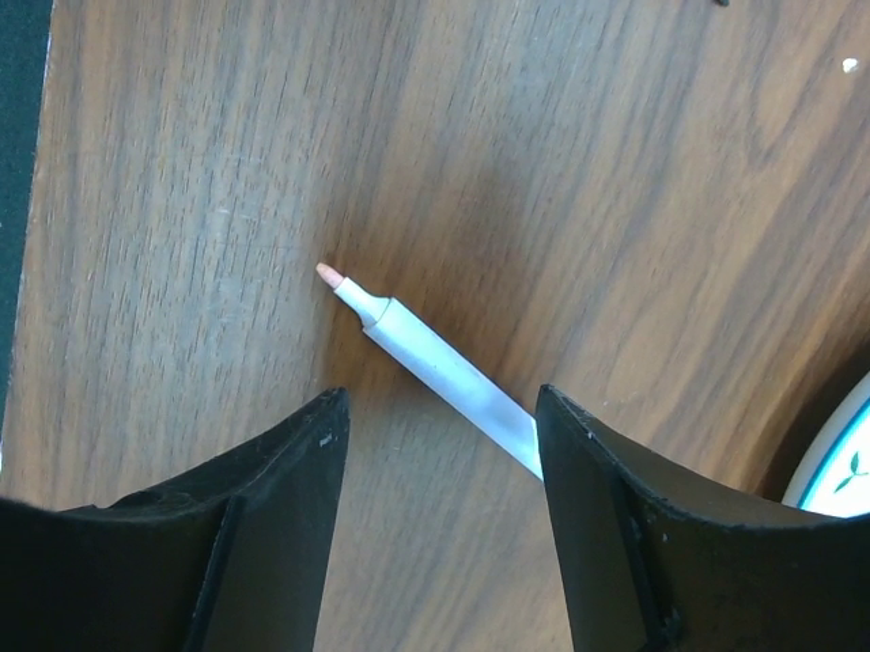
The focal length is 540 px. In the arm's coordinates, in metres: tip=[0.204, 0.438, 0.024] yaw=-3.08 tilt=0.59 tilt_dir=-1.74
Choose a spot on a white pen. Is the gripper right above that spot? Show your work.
White pen: pixel (390, 325)
Spot straight below the gripper: (437, 387)
Gap right in the picture ≈ -0.013 m
Gap up in the picture ≈ 0.019 m
Picture right, in the arm's axes = (cos(yaw), sin(yaw)) = (cos(-3.08), sin(-3.08)) = (-0.998, -0.062)
Picture up, in the arm's axes = (-sin(yaw), cos(yaw)) = (0.062, -0.998)
Move = gap right × picture right + gap up × picture up = -0.013 × (-0.998, -0.062) + 0.019 × (0.062, -0.998) = (0.014, -0.018) m
New position = tip + move = (0.204, 0.438) + (0.014, -0.018) = (0.218, 0.420) m
Distance to move = √(0.014² + (-0.018)²) = 0.023 m
Lined up (within 0.02 m)? 0.023 ≥ 0.02, so no
